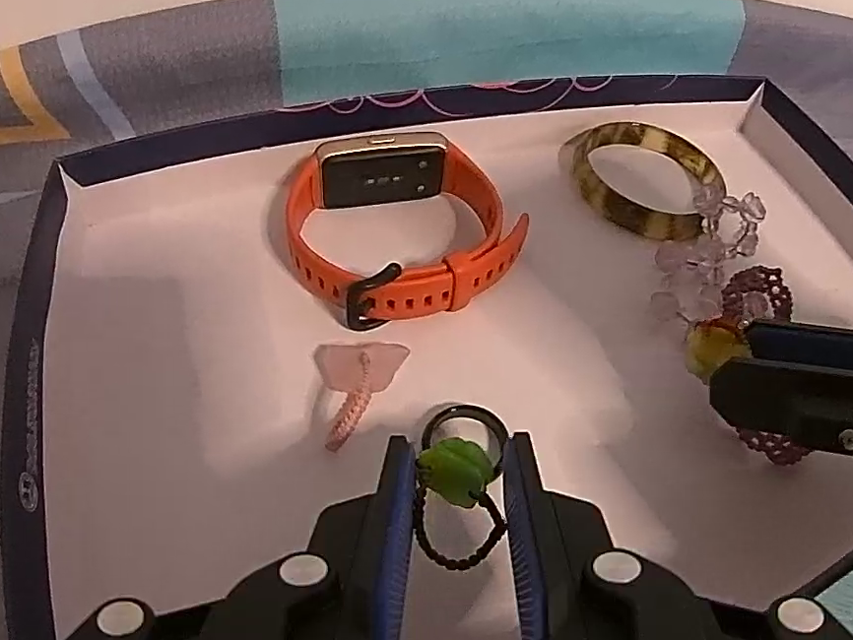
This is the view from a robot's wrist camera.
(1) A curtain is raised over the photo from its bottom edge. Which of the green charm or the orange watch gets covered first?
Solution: The green charm
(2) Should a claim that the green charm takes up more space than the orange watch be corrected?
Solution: Yes
